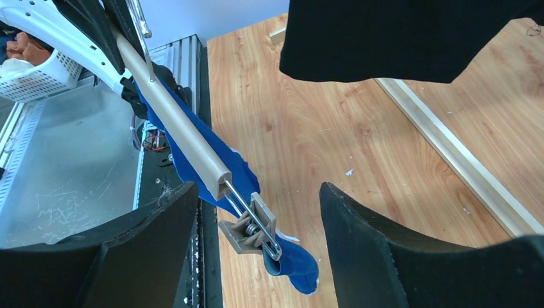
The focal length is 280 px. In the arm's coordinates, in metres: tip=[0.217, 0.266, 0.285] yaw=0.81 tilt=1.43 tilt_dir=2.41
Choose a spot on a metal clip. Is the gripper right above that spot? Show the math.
Metal clip: at (250, 234)
Going straight down, the gripper lands at: (260, 192)
Gap right in the image ≈ -0.008 m
Gap up in the image ≈ -0.021 m
Image right, in the arm's axes = (cos(yaw), sin(yaw)) = (cos(0.81), sin(0.81)) = (0.689, 0.724)
Image up, in the arm's axes = (-sin(yaw), cos(yaw)) = (-0.724, 0.689)
Move = gap right × image right + gap up × image up = -0.008 × (0.689, 0.724) + (-0.021) × (-0.724, 0.689) = (0.010, -0.020) m
Goal = tip + move = (0.217, 0.266) + (0.010, -0.020) = (0.227, 0.246) m
Distance to move = √(0.010² + (-0.020)²) = 0.022 m
Lined up (within 0.02 m)? 0.022 ≥ 0.02, so no
